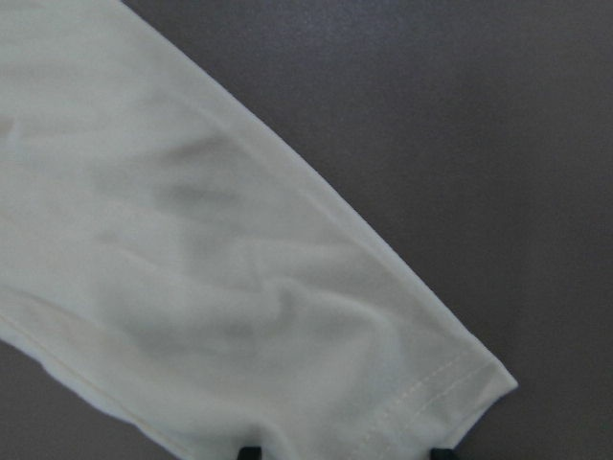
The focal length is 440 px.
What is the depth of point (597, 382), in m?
0.15
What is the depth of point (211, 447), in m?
0.15
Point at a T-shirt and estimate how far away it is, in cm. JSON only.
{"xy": [190, 278], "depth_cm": 15.3}
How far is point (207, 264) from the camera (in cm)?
15.2
